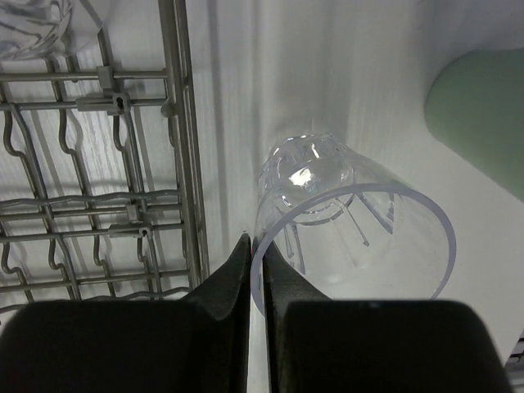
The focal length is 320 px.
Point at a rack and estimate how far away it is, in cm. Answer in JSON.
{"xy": [142, 213], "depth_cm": 21.5}
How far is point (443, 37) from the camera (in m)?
0.192
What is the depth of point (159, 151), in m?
0.198
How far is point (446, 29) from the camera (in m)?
0.190
